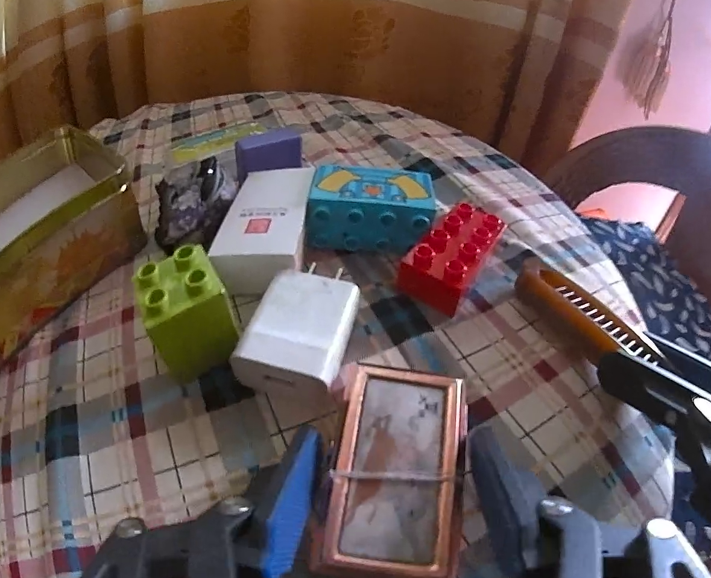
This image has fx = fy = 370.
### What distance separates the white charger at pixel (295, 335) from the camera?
~0.131 metres

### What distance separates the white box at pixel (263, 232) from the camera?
~0.163 metres

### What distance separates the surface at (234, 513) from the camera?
~0.069 metres

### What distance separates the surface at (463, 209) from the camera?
~0.193 metres

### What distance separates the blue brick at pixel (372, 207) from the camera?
~0.178 metres

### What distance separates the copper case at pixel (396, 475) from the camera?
~0.098 metres

